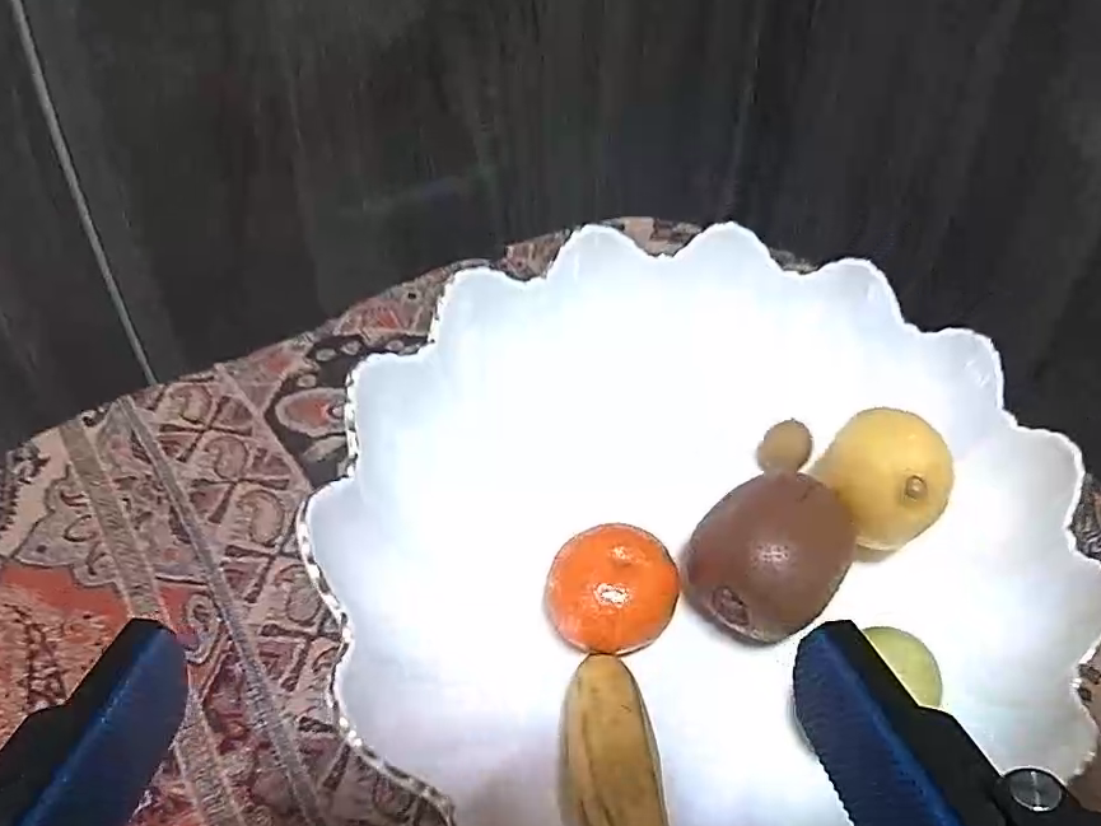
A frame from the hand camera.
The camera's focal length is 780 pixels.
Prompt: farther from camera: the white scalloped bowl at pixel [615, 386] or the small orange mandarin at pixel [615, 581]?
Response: white scalloped bowl

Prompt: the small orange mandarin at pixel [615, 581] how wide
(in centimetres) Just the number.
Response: 5

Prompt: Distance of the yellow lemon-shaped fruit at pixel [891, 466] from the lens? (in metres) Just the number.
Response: 0.26

